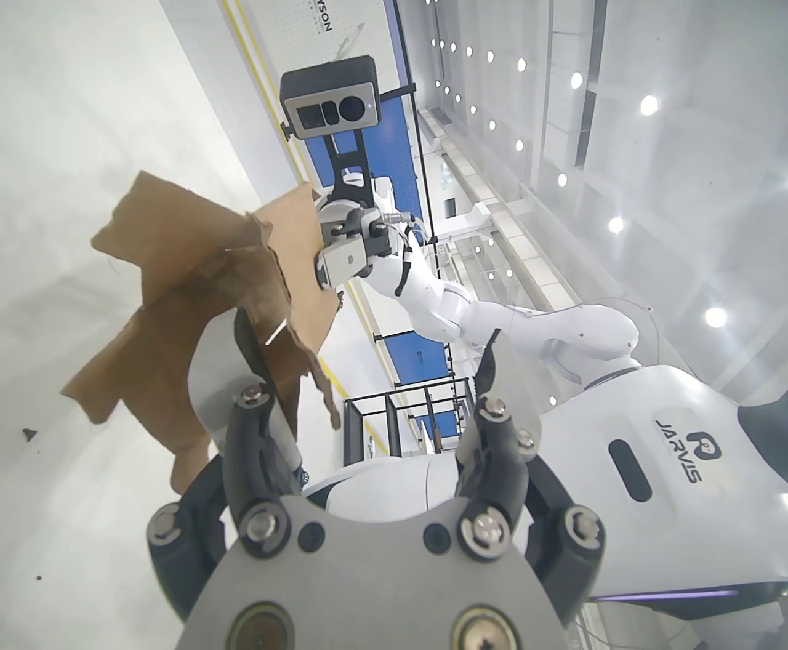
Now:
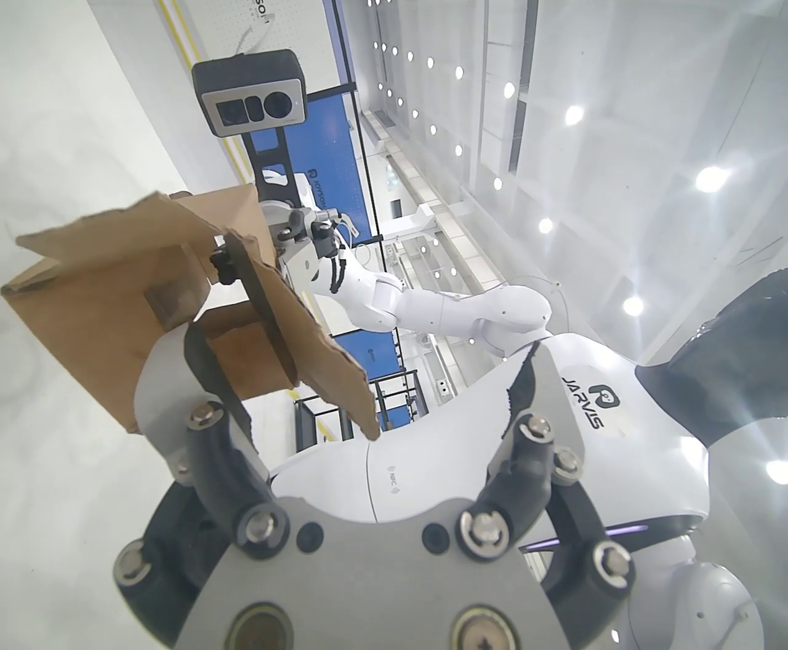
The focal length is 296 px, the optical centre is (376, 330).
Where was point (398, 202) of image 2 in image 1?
[452, 200]
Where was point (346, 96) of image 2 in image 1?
[406, 96]
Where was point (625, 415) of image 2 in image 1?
[726, 468]
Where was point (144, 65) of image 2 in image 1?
[214, 77]
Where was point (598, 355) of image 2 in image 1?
[696, 394]
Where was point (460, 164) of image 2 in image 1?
[520, 160]
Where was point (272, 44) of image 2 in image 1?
[333, 49]
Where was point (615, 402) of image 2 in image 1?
[717, 453]
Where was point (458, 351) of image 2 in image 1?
hidden
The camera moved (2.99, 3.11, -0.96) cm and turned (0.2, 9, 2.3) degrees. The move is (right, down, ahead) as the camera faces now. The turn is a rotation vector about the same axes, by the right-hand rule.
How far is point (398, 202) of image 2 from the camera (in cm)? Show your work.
Same point in image 1: (452, 200)
Lens distortion: small
Corrected for the turn = (452, 200) rotated by (-0.2, -9, -2.3) degrees = (399, 203)
Shift in x = 399 - 398 = 1 px, too small to triangulate
Estimated depth ≈ 658.8 cm
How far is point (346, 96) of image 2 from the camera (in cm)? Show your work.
Same point in image 1: (406, 96)
Lens distortion: too large to triangulate
Estimated depth ≈ 239.5 cm
